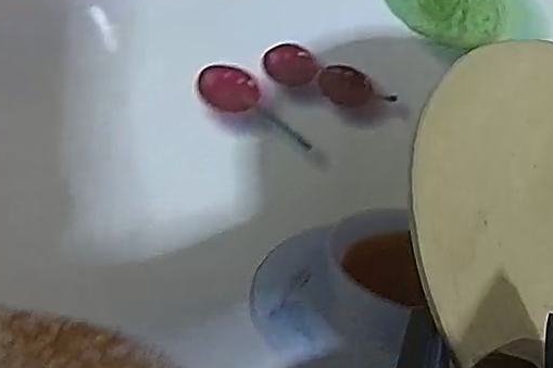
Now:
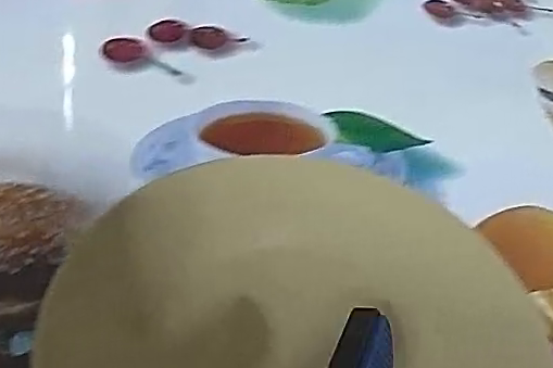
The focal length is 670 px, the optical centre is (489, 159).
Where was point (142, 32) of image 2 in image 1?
[255, 60]
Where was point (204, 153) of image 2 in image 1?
[350, 296]
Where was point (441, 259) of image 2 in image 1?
out of view
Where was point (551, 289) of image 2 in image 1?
out of view
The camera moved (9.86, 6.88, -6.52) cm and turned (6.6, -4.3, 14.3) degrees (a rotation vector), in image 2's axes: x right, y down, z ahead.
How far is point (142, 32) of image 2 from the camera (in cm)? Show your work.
Match in image 1: (255, 60)
Lens distortion: too large to triangulate
Estimated depth ≈ 27.8 cm
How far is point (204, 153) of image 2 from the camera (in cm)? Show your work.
Match in image 1: (350, 296)
Lens distortion: too large to triangulate
Estimated depth ≈ 24.5 cm
